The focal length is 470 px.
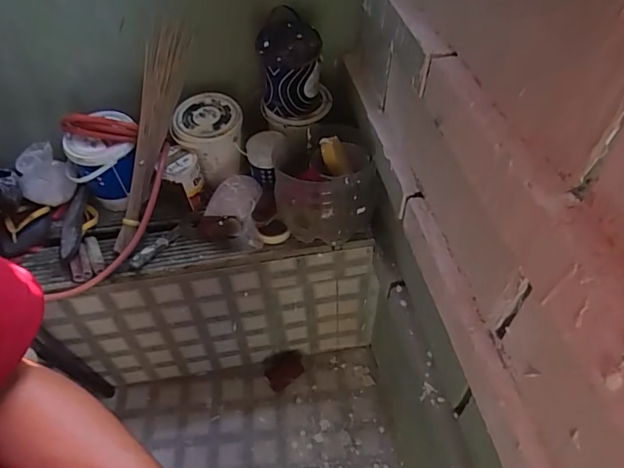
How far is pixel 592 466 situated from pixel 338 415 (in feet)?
3.26

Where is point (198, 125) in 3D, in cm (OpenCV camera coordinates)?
(-28.7, -27.4, 118.6)

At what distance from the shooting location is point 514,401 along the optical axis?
0.64 meters

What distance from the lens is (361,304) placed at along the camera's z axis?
136.6 centimetres

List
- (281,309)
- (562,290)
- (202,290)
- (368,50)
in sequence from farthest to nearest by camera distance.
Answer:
(281,309) > (202,290) > (368,50) > (562,290)

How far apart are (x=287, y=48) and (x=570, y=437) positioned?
88.1 centimetres

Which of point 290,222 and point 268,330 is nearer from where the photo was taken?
point 290,222

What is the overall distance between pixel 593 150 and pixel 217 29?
3.221ft

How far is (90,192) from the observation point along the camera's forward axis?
4.006 feet

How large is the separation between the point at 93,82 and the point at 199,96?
29.1 cm

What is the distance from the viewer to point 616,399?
0.40 metres

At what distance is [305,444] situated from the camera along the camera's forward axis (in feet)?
4.42

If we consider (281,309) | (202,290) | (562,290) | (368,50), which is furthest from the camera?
(281,309)

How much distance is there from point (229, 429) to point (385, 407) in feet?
1.54

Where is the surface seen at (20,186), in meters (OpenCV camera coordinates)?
(-0.736, -0.119, 1.178)

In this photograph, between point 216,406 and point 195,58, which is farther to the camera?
point 216,406

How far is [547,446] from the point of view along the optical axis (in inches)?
22.47

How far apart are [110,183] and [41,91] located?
33.6 cm

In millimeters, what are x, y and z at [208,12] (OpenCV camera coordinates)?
(-249, -529, 1125)

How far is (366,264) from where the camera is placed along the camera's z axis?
1230 millimetres

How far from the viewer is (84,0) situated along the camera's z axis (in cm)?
107.4

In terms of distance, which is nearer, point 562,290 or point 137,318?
point 562,290

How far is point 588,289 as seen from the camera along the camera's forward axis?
42.2cm
